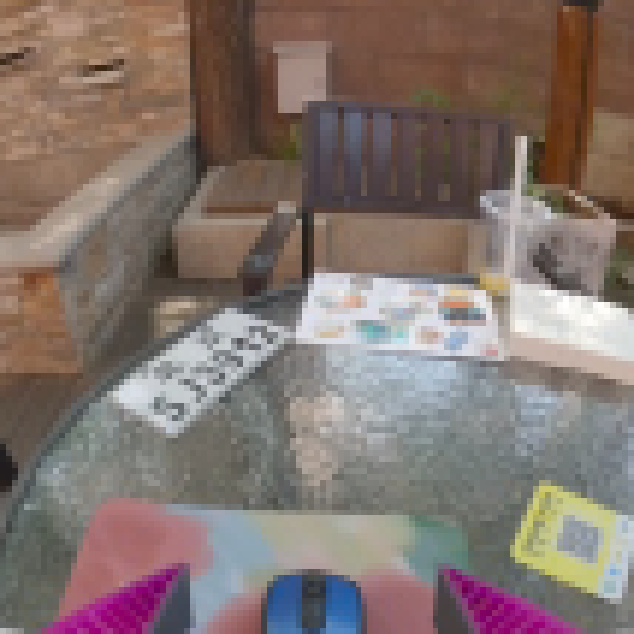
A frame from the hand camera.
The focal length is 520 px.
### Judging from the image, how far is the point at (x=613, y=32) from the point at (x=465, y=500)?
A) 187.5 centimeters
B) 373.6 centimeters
B) 373.6 centimeters

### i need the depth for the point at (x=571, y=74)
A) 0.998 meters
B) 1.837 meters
B) 1.837 meters

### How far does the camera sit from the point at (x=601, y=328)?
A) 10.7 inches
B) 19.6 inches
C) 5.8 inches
B) 19.6 inches

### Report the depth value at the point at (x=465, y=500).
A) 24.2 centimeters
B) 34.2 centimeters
B) 34.2 centimeters

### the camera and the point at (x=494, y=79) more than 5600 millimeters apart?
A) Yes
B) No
B) No

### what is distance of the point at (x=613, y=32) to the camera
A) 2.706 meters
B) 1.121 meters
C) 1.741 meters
A) 2.706 meters

